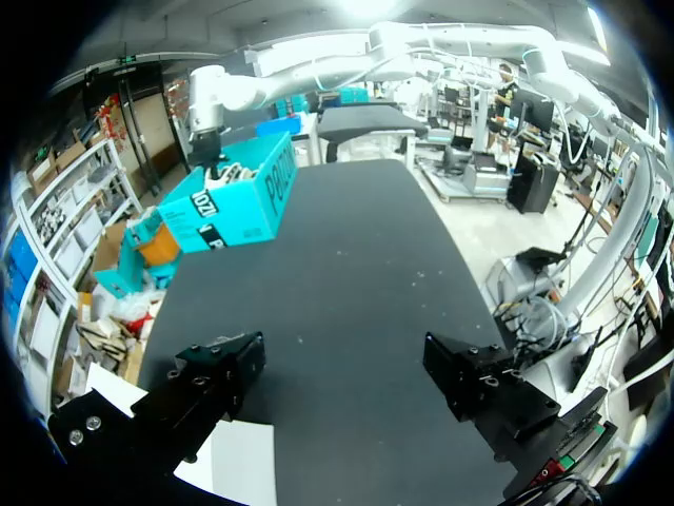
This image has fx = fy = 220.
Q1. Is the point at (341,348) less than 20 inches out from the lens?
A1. Yep

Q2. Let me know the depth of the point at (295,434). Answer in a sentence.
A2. The depth of the point at (295,434) is 8.8 inches.

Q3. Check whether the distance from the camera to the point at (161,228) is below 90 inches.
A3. Yep

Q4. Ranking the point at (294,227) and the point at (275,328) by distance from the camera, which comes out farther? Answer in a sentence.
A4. Comparing how far the point at (294,227) and the point at (275,328) are from the camera, the farther is the point at (294,227).

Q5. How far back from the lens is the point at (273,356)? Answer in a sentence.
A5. Looking through the camera, the point at (273,356) is about 12.1 inches away.

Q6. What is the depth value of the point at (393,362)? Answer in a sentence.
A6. In this image, the depth of the point at (393,362) is roughly 11.3 inches.

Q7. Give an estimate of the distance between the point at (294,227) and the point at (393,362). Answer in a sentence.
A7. The straight-line distance between the point at (294,227) and the point at (393,362) is 14.7 inches.

